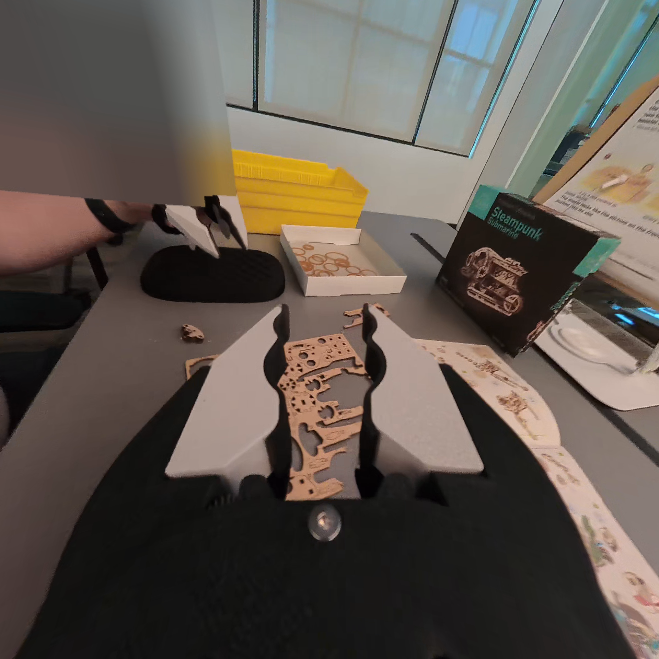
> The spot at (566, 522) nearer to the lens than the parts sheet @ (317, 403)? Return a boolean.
True
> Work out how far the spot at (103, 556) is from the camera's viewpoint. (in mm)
49 mm
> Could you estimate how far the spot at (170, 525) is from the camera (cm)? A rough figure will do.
5 cm
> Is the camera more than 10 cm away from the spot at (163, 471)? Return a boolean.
False
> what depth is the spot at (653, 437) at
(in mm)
322 mm
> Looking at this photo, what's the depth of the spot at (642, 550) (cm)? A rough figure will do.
22 cm
